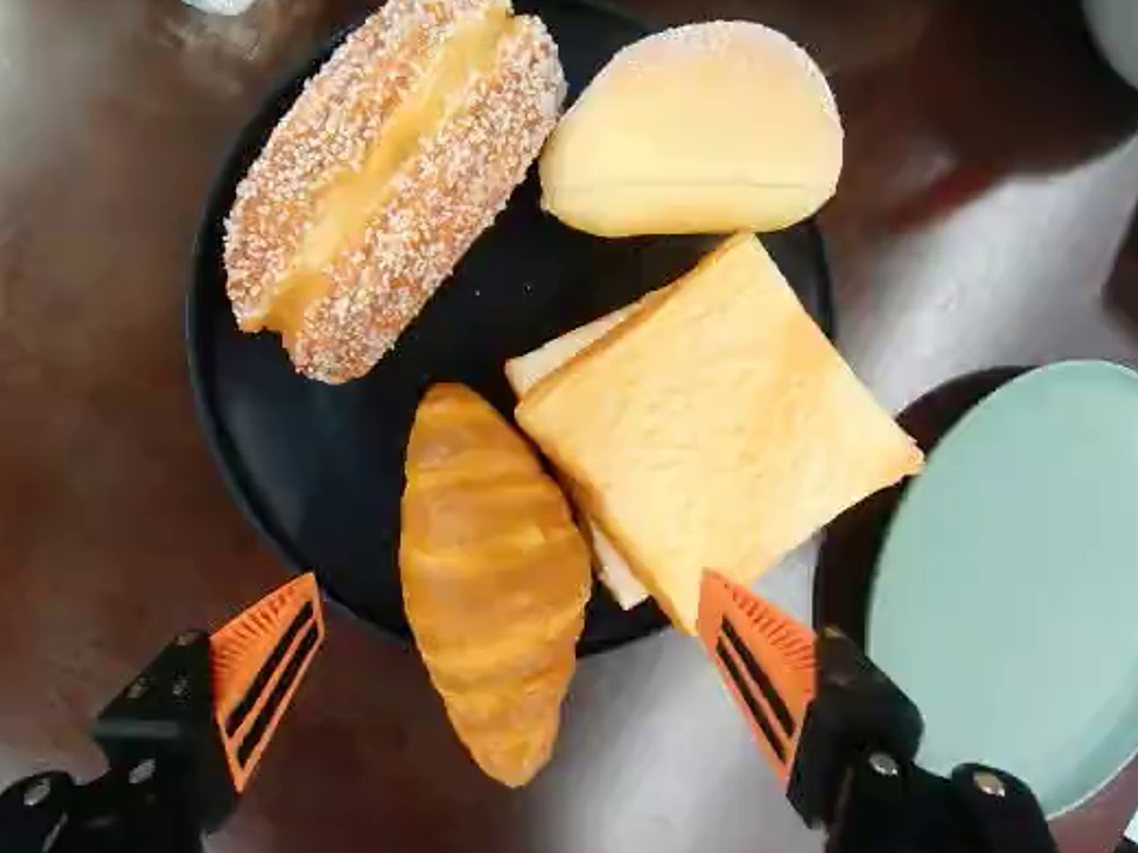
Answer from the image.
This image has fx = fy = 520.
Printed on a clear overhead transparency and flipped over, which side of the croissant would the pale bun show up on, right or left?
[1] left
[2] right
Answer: 1
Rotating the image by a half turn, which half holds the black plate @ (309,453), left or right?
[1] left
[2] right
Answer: 2
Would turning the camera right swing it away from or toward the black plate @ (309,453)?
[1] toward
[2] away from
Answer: 2
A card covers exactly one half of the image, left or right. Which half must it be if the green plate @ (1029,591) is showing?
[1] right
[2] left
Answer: 2
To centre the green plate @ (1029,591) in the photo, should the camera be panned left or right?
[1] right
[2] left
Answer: 1
